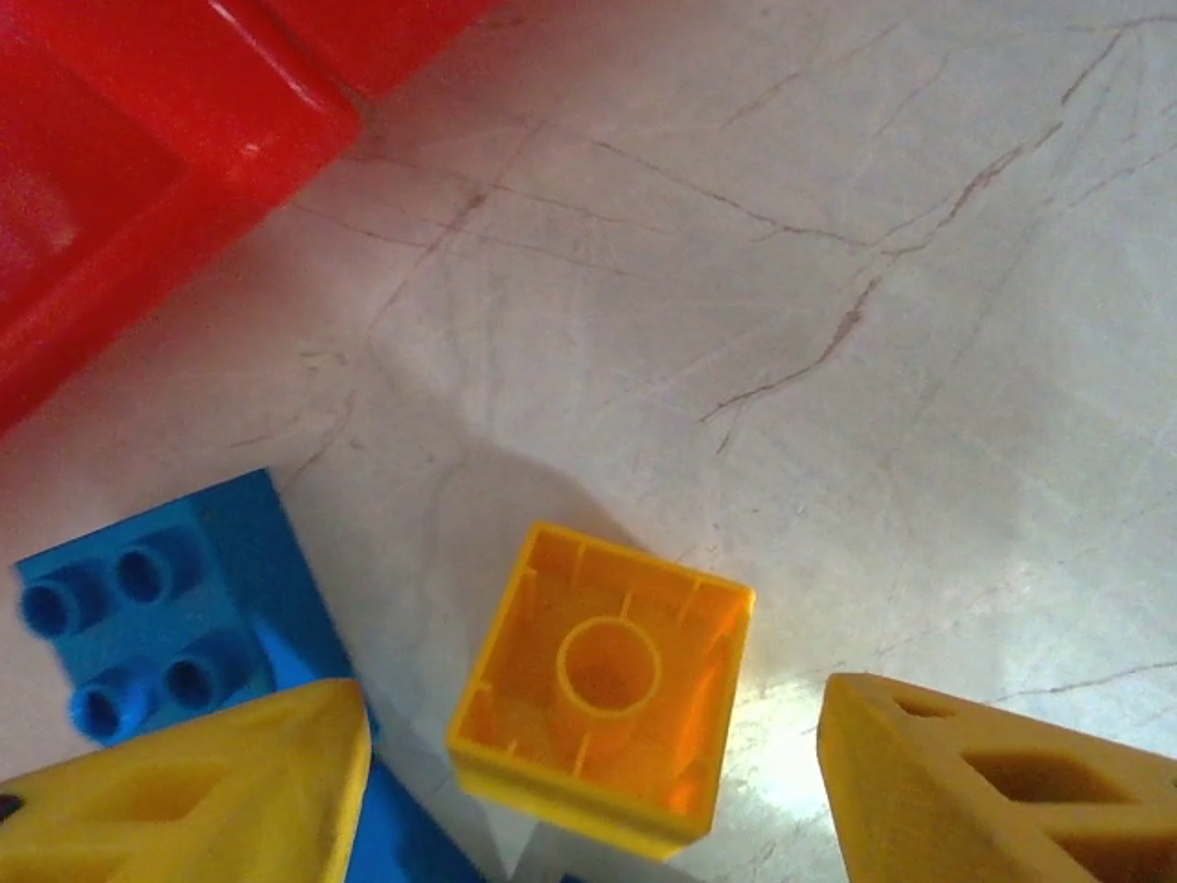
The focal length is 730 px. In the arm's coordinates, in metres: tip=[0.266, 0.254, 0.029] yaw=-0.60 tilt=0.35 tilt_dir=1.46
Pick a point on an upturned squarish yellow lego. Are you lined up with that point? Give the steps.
Upturned squarish yellow lego: pixel (604, 685)
Where the gripper would land: (591, 716)
Gap right in the image ≈ 0.002 m
Gap up in the image ≈ 0.005 m
Image right, in the arm's axes = (cos(yaw), sin(yaw)) = (cos(-0.60), sin(-0.60)) = (0.825, -0.565)
Image up, in the arm's axes = (-sin(yaw), cos(yaw)) = (0.565, 0.825)
Move = gap right · image right + gap up · image up = 0.002 · (0.825, -0.565) + 0.005 · (0.565, 0.825) = (0.004, 0.003) m
Target = tip + move = (0.266, 0.254) + (0.004, 0.003) = (0.270, 0.257) m
Distance to move = √(0.004² + 0.003²) = 0.005 m
Lined up (within 0.02 m)? 0.005 < 0.02, so yes
